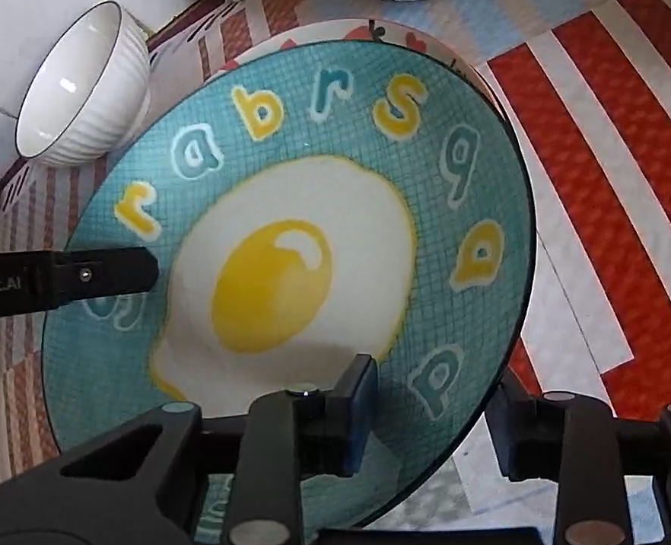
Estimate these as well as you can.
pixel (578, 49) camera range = 8 inches
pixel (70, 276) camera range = 7 inches
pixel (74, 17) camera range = 15 inches
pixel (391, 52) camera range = 7 inches
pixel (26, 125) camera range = 14 inches
